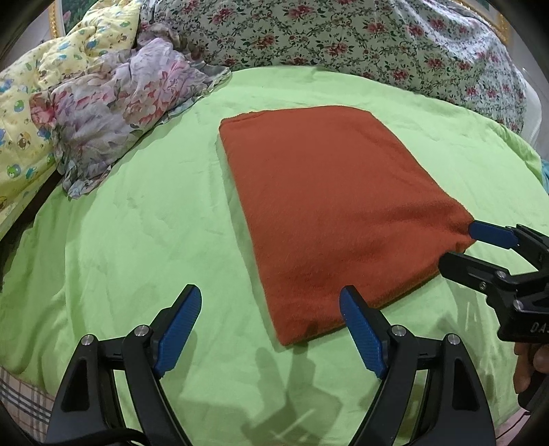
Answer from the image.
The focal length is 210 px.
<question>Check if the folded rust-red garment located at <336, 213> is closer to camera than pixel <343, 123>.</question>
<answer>yes</answer>
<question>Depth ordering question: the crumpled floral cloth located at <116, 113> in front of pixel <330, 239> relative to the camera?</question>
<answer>no</answer>
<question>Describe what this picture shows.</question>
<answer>Black gripper jaws with blue tips reach over a fabric-covered surface where a piece of cloth is laid out, with patterned fabrics around the edges.</answer>
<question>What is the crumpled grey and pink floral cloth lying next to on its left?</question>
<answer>A yellow patterned cloth</answer>
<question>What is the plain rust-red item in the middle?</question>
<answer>It is a folded piece of fabric, possibly a garment.</answer>
